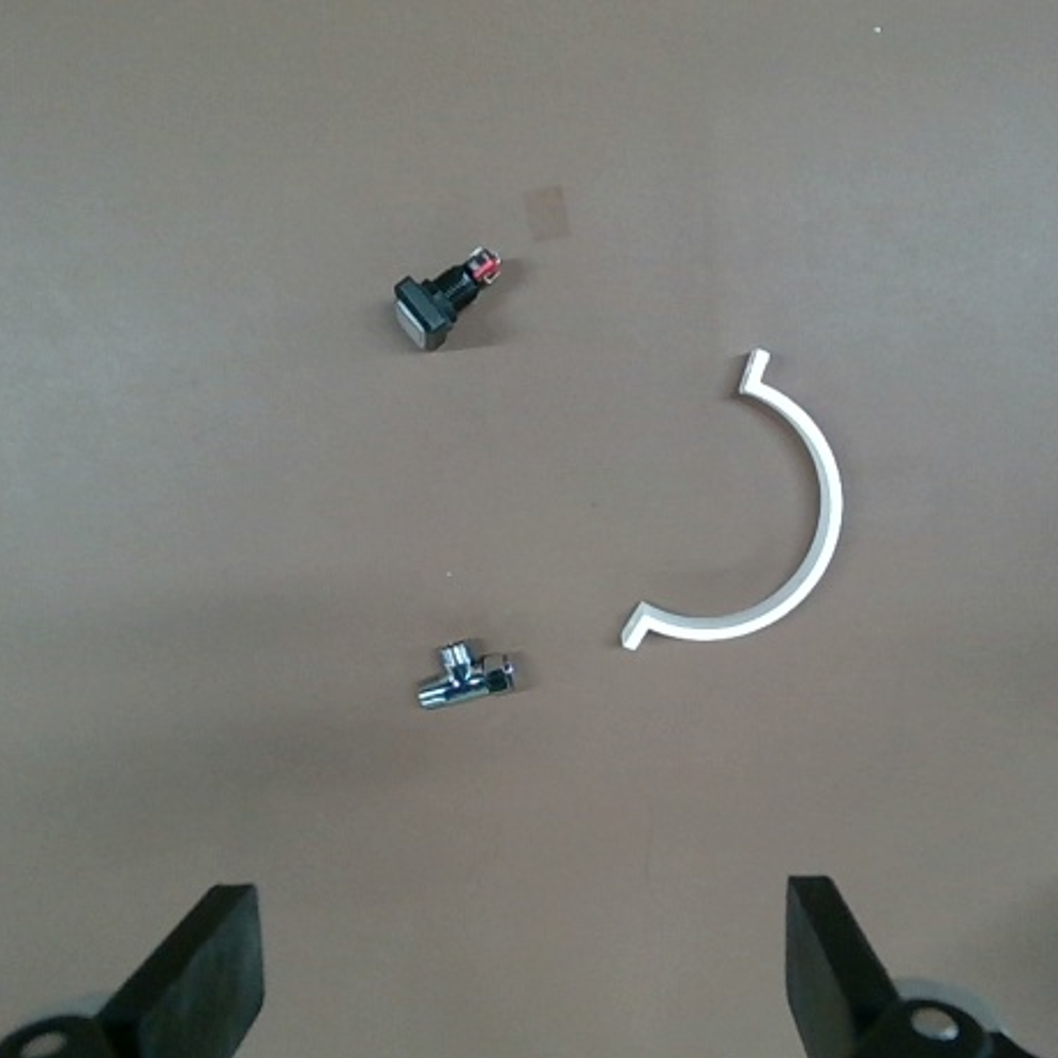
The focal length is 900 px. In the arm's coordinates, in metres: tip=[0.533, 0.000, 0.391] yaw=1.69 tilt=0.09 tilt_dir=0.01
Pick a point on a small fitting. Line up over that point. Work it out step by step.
Small fitting: at (471, 678)
Where the gripper would land: (573, 552)
Gap right in the picture ≈ -0.064 m
Gap up in the picture ≈ -0.075 m
Picture right, in the arm's axes = (cos(yaw), sin(yaw)) = (cos(1.69), sin(1.69)) = (-0.119, 0.993)
Picture up, in the arm's axes = (-sin(yaw), cos(yaw)) = (-0.993, -0.119)
Move = gap right * picture right + gap up * picture up = -0.064 * (-0.119, 0.993) + (-0.075) * (-0.993, -0.119) = (0.082, -0.055) m
Target = tip + move = (0.533, 0.000) + (0.082, -0.055) = (0.615, -0.055) m
Distance to move = sqrt(0.082^2 + (-0.055)^2) = 0.099 m
Lined up already (within 0.02 m)? 0.099 >= 0.02, so no
